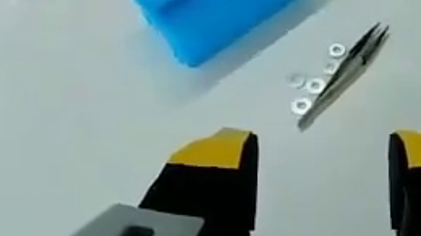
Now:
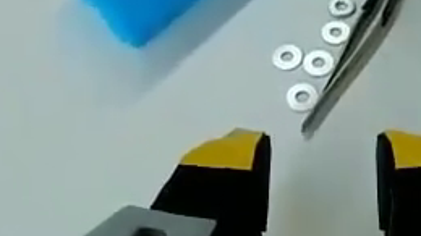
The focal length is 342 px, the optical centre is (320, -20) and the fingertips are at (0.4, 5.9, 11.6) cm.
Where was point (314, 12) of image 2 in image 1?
[319, 52]
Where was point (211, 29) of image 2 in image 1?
[245, 60]
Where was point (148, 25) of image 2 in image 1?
[201, 52]
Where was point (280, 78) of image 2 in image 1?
[289, 93]
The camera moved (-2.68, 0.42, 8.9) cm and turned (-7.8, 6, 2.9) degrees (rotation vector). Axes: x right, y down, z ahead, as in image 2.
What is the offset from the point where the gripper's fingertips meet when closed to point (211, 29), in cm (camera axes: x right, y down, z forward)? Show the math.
In image 1: (245, 60)
Lens distortion: too large to triangulate
Depth: about 19.3 cm
Right of the camera: about -6.4 cm
Down from the camera: about 2.9 cm
Offset = (right, down, depth) - fingertips = (-6.4, 2.9, 19.3) - (0.4, 5.9, 11.6) = (-6.8, -3.0, 7.7) cm
Between the fingers? no
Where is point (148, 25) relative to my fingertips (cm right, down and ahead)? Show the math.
In image 1: (201, 52)
Lens distortion: too large to triangulate
Depth: about 18.2 cm
Right of the camera: about -10.1 cm
Down from the camera: about 2.6 cm
Offset = (right, down, depth) - fingertips = (-10.1, 2.6, 18.2) - (0.4, 5.9, 11.6) = (-10.5, -3.3, 6.6) cm
Between the fingers? no
